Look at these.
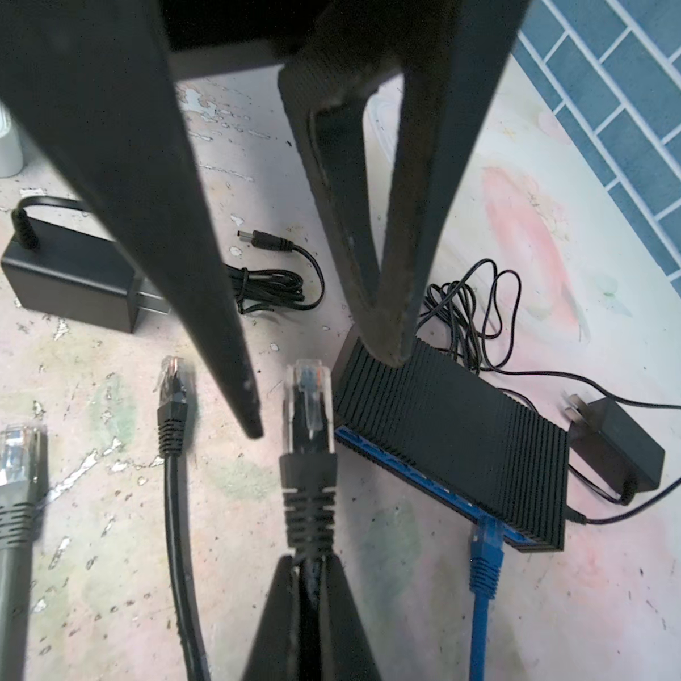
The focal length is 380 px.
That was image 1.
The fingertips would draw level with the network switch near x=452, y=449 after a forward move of 9.6 cm.
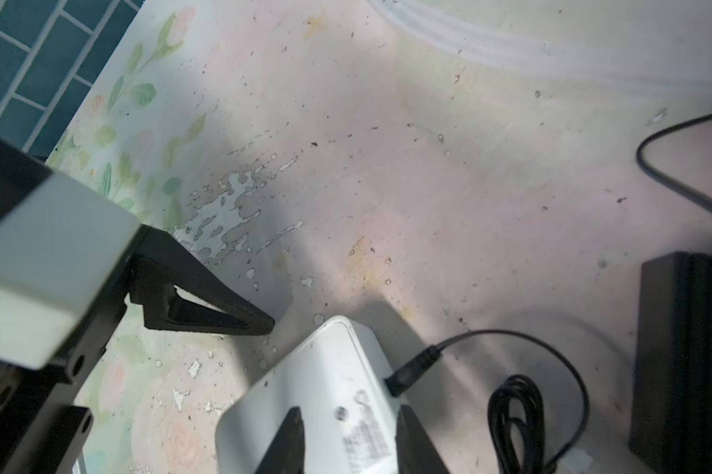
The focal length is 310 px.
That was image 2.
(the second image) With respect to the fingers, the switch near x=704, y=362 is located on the right.
